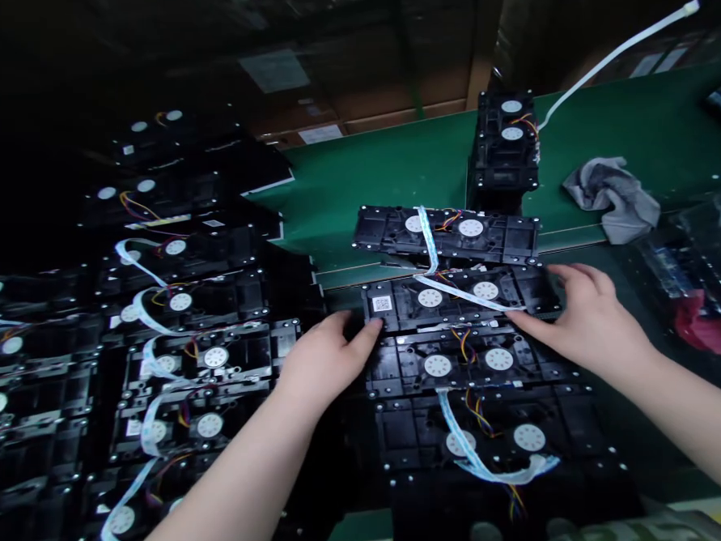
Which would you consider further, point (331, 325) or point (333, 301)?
point (333, 301)

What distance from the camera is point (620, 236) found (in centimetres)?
33.3

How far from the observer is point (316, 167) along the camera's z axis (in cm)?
57.2

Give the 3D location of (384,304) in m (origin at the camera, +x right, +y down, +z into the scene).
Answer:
(0.028, 0.050, 0.289)

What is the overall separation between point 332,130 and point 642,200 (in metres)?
0.685

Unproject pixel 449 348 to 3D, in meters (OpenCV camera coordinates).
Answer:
(0.088, 0.102, 0.241)

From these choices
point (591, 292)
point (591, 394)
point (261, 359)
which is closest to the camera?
point (591, 292)

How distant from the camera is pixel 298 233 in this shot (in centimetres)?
52.6

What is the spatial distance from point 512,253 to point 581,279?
71 millimetres

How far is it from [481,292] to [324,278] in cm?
31.6

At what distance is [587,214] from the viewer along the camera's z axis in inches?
14.65

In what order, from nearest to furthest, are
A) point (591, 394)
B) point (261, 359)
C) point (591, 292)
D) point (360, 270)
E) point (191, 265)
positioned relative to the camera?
point (591, 292), point (591, 394), point (261, 359), point (191, 265), point (360, 270)

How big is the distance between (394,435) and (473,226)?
0.930 feet

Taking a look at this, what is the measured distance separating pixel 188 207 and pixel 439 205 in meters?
0.375

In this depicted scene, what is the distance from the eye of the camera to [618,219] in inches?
13.19

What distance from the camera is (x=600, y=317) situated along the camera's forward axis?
6.76 inches

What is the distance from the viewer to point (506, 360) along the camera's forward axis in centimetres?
20.8

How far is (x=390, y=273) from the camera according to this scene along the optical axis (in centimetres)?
45.5

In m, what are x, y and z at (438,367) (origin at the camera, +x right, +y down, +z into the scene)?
(0.071, 0.117, 0.224)

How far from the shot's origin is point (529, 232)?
25.2cm

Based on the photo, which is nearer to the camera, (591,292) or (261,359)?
(591,292)

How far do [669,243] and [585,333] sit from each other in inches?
12.02
